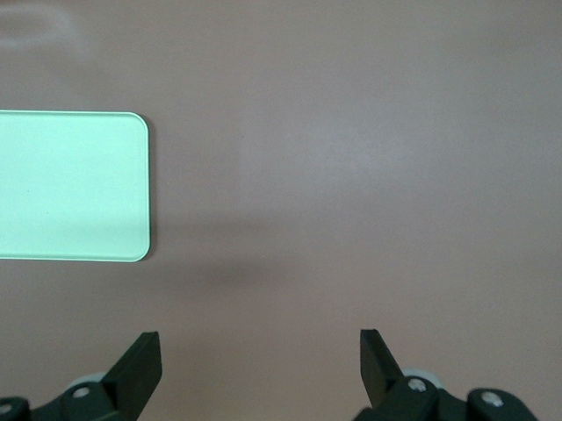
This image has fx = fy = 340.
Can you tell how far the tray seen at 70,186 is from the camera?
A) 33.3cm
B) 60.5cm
B) 60.5cm
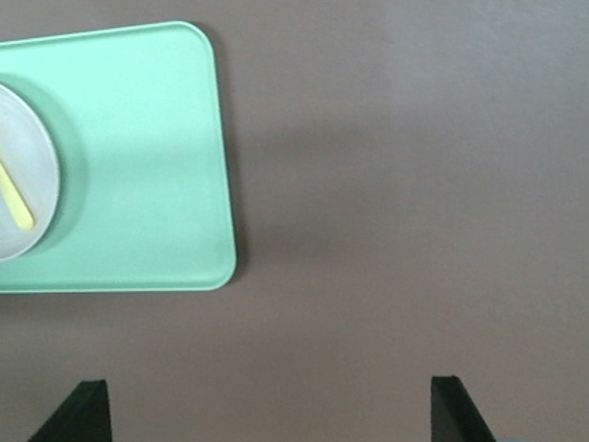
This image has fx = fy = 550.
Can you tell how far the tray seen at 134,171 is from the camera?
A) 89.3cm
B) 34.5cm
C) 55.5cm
C) 55.5cm
